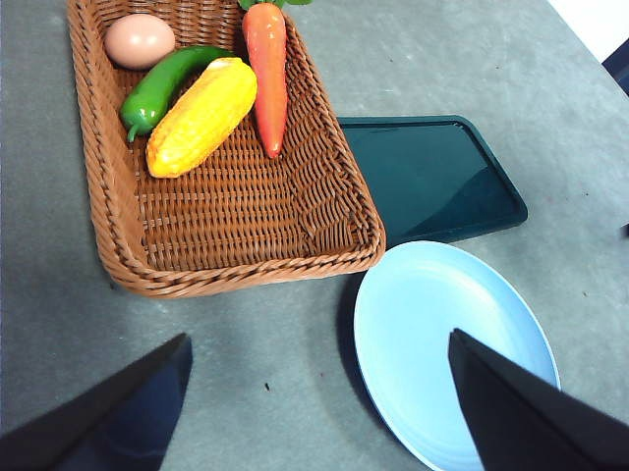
> Should the end effector go left or right so it's aligned with the green pepper at (147, 103)?
left
> After a 10 cm push forward along its pointing axis, is the end effector still shy of the corn at (203, 117)? Answer yes or no.
yes
> How far must the end effector move forward until its tips are level with the brown wicker basket at (250, 220)?
24.8 cm
> Which direction and how far sideways to align the fingertips with the corn at (203, 117)?
9.2 cm to the left
